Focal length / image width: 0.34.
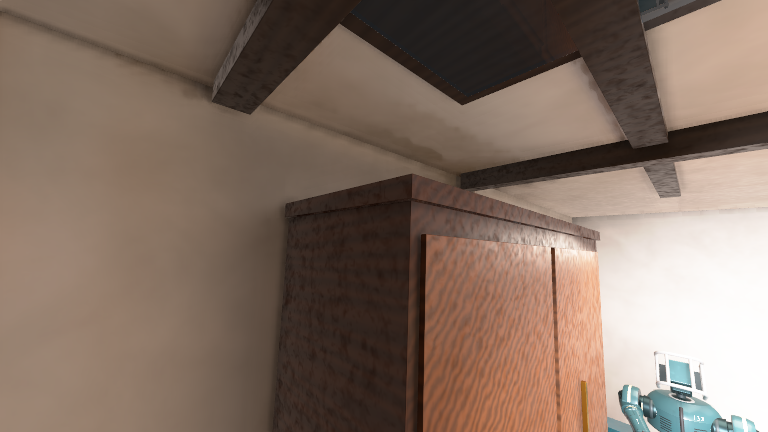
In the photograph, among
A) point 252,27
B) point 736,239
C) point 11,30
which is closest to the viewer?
point 252,27

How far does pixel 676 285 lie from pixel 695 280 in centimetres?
16.6

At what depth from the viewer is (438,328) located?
0.688 m

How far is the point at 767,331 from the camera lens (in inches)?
107.14

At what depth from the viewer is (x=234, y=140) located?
107.4 cm

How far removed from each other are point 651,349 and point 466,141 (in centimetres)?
381.5

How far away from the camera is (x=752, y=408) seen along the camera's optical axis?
273.6cm

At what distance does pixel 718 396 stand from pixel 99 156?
5.177m

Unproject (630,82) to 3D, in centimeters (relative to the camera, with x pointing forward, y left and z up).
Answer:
(83.7, -73.5, 39.8)

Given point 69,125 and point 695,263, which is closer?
point 69,125

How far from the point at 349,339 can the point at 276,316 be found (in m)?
0.478

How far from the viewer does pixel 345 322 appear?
82.4 centimetres

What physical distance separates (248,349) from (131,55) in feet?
3.465

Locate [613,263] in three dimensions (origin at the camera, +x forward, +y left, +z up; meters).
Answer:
(3.634, -2.971, -0.615)

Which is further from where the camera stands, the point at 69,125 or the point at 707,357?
the point at 707,357

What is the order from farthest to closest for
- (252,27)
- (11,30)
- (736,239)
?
(736,239)
(11,30)
(252,27)

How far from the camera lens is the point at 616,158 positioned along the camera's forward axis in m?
1.378

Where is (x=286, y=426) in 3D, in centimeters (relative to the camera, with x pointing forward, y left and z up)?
(101.7, 35.3, -76.2)

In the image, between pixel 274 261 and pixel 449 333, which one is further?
pixel 274 261

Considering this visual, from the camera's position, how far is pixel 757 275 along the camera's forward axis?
280.0 cm

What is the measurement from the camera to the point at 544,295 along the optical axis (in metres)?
1.174

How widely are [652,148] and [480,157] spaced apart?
76.3 cm

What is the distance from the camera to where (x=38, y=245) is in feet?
2.414
